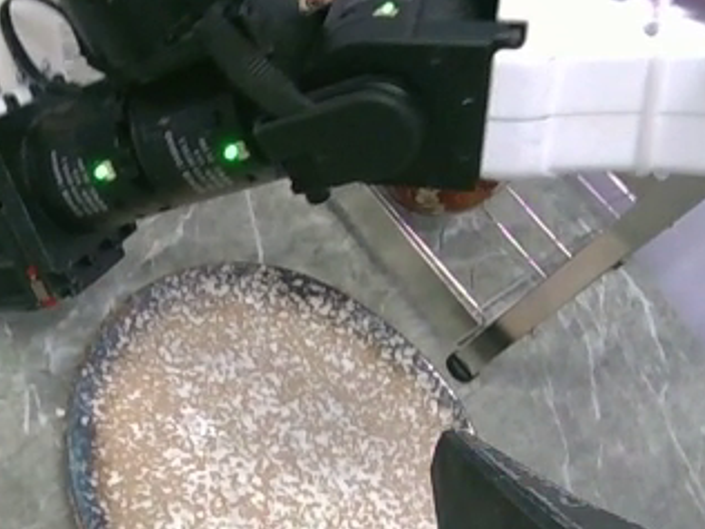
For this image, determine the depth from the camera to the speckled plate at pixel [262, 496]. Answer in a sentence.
The camera is 46.7 cm from the speckled plate at pixel [262, 496].
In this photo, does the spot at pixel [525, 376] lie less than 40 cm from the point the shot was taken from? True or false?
False.
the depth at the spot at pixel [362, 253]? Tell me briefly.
64.9 cm, roughly.
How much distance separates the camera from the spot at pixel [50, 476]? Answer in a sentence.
It's roughly 41.7 cm from the lens.
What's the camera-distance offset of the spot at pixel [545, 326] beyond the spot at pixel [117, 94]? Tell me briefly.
by 36.9 cm
